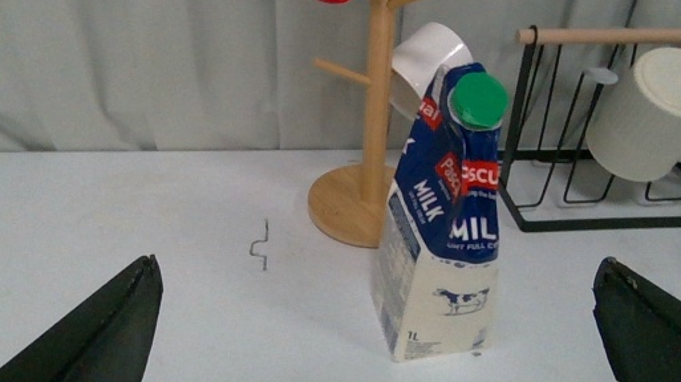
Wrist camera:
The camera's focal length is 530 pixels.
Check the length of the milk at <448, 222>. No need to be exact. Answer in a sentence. The length of the milk at <448, 222> is about 24 cm.
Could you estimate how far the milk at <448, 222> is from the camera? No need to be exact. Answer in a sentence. The estimated depth of the milk at <448, 222> from the camera is 31 cm.
